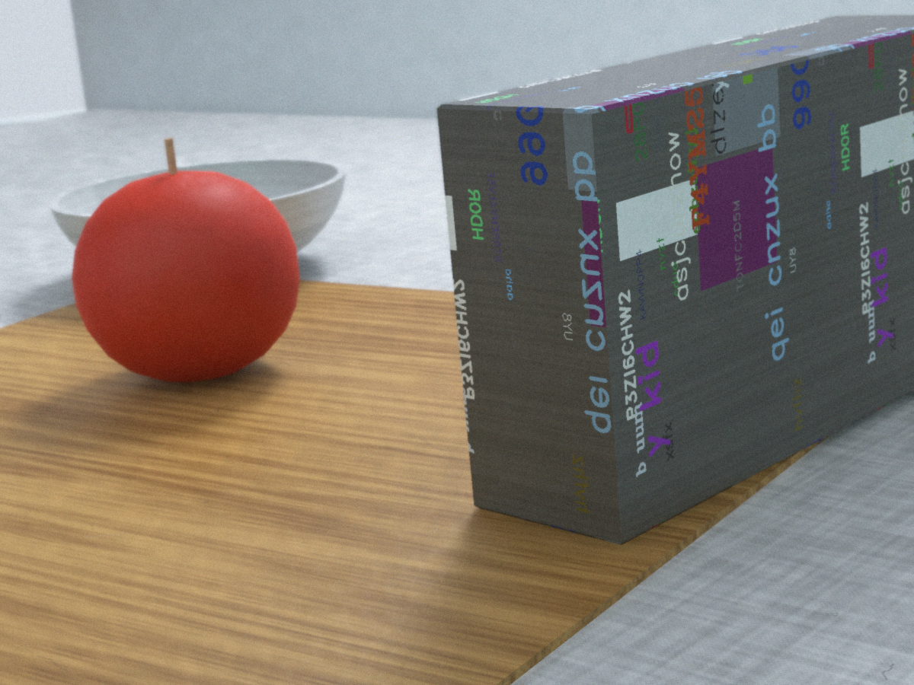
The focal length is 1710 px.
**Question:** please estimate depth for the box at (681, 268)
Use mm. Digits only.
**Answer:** 352

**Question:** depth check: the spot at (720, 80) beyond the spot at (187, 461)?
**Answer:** no

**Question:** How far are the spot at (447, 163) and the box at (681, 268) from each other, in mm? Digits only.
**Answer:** 53

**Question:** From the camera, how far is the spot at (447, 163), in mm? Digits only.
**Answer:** 356

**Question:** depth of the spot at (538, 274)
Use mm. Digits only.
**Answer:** 346

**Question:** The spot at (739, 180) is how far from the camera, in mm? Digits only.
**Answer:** 363

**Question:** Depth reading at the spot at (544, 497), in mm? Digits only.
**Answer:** 361

